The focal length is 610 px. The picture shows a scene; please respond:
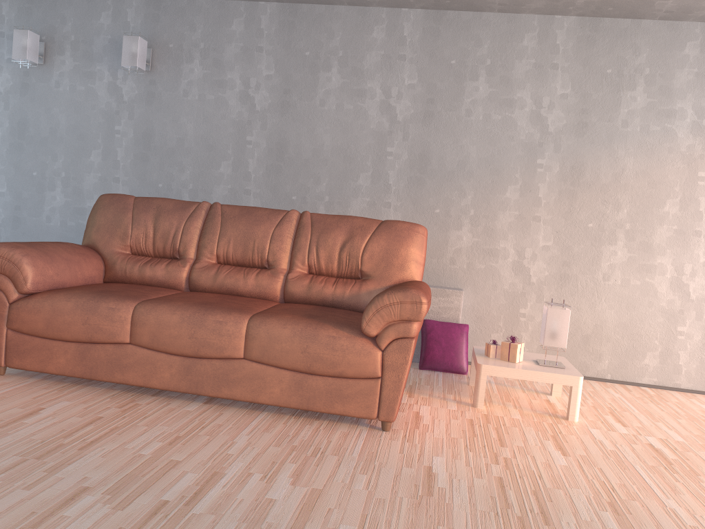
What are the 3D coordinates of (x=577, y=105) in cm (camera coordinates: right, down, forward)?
(154, -109, 419)

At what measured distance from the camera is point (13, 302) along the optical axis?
2.96 m

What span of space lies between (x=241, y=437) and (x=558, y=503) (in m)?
1.23

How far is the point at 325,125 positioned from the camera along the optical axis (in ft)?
14.6

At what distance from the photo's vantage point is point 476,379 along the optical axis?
3.27m

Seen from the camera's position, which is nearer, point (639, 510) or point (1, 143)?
point (639, 510)

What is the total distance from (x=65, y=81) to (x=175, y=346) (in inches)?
117

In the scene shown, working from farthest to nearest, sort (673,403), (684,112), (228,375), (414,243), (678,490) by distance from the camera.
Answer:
(684,112) → (673,403) → (414,243) → (228,375) → (678,490)

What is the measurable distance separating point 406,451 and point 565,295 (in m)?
2.22

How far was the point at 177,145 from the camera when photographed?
462 centimetres

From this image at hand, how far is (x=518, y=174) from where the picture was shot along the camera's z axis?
4.27 meters

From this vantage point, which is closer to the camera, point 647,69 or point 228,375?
point 228,375

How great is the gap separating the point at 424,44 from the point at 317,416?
109 inches

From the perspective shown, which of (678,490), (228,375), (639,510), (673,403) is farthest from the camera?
(673,403)

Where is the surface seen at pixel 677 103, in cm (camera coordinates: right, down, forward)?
(218, -108, 409)

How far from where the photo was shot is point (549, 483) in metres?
2.32

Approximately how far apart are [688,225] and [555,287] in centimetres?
96

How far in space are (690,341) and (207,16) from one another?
414cm

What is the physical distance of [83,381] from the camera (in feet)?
9.99

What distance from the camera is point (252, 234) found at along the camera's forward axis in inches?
138

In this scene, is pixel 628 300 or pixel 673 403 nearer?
pixel 673 403

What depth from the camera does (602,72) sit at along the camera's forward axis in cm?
415

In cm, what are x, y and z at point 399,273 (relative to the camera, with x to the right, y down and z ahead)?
(26, 5, 337)
